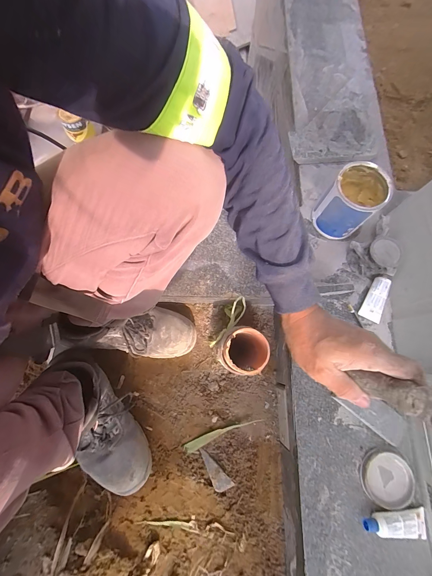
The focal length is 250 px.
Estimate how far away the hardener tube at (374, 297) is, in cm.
51.9
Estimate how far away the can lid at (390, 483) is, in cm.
44.6
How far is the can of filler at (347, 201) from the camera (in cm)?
51.8
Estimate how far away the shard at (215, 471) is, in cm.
52.1
